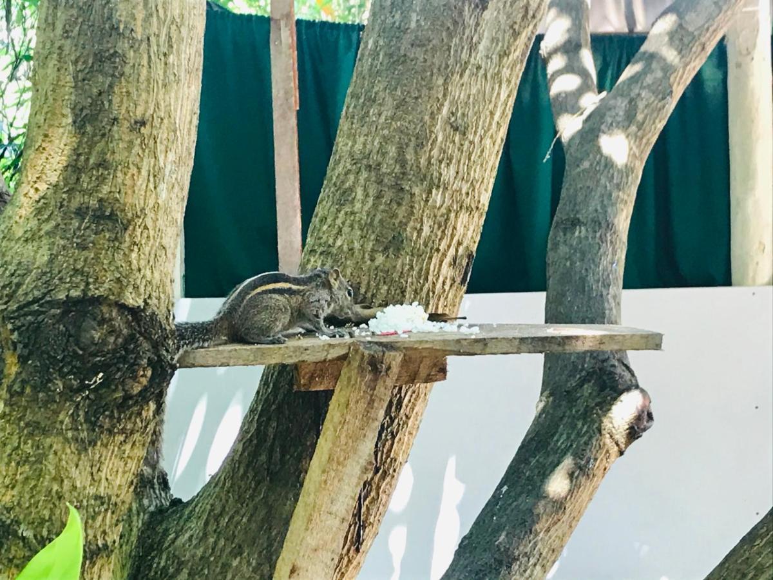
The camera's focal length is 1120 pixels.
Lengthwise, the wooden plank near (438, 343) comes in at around 47.8 cm.
